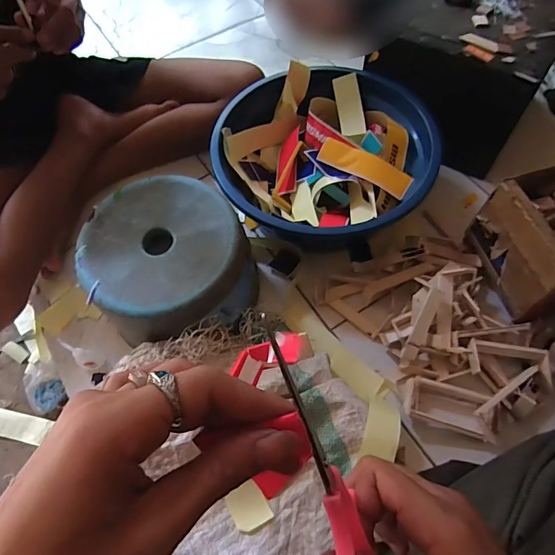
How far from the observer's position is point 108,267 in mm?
547

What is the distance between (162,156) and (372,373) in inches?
22.15

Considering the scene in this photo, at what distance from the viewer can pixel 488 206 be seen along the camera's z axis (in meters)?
0.598

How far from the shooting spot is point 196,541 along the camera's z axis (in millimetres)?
455

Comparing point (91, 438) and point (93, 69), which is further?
point (93, 69)

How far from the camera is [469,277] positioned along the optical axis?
2.106ft

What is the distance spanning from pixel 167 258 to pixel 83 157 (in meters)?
0.343

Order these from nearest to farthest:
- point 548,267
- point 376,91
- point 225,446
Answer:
point 225,446, point 548,267, point 376,91

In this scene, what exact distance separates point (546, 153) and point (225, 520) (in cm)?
88.7

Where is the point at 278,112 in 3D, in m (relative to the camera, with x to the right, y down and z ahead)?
(0.002, -0.301, 0.751)

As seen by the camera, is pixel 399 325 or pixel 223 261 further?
pixel 399 325

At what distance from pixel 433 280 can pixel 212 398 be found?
1.677 feet

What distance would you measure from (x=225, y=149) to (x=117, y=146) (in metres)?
0.241

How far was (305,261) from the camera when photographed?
681mm

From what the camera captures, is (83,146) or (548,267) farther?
(83,146)

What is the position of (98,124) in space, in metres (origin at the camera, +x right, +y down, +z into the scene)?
(-0.333, -0.283, 0.756)

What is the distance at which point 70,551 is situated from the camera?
0.461 feet

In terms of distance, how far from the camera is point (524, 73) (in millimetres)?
614

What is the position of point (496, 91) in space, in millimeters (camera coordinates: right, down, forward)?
(332, -283, 631)

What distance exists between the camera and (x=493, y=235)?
0.614 meters

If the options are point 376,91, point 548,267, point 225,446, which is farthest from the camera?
point 376,91

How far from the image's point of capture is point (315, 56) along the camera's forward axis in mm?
986

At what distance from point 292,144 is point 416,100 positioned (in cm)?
21.6
